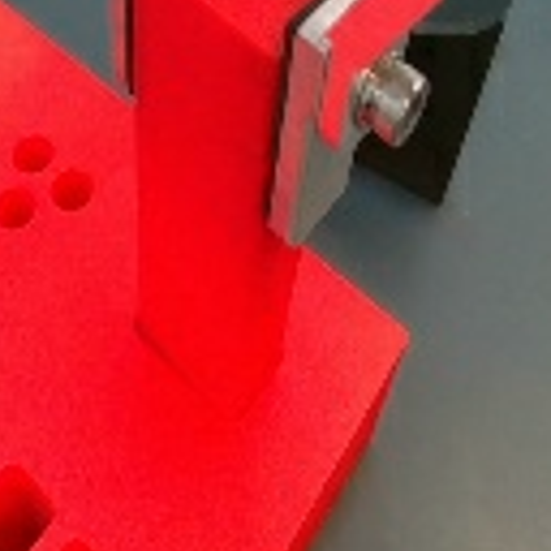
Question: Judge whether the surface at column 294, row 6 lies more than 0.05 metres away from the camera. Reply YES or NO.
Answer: YES.

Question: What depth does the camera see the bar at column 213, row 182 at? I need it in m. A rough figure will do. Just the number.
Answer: 0.14

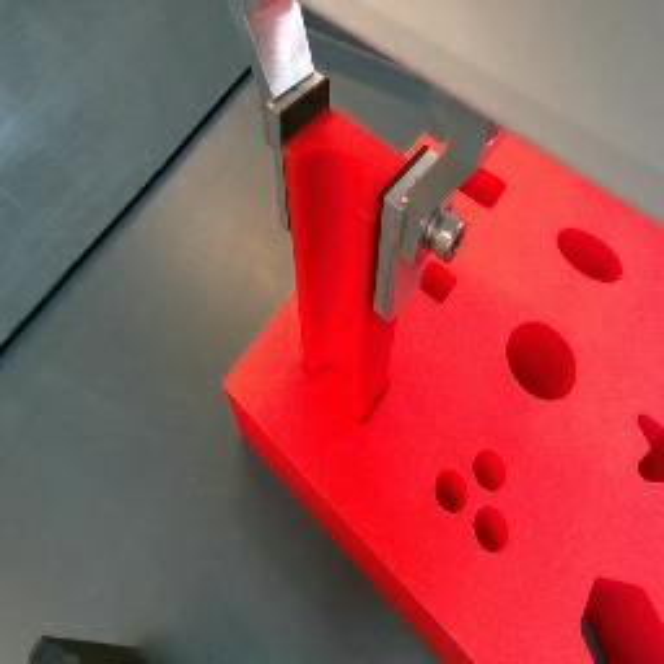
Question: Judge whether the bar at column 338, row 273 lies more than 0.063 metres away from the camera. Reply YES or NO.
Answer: YES.

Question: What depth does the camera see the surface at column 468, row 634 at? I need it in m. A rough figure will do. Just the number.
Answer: 0.15

